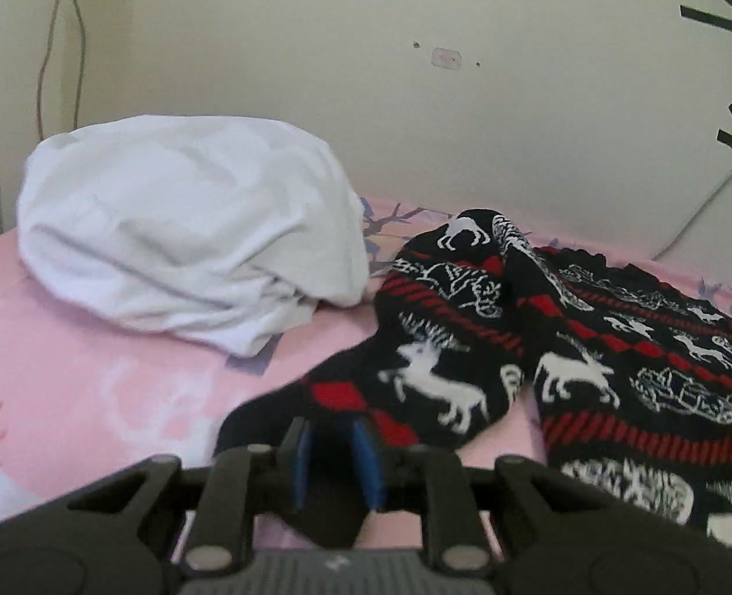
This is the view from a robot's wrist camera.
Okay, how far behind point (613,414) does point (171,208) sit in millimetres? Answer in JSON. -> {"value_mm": 38}
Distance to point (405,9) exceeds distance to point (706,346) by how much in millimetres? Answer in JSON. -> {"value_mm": 122}
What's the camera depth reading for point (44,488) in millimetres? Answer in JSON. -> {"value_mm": 126}
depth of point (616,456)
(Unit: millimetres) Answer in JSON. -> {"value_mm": 176}
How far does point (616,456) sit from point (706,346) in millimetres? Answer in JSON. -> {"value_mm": 273}
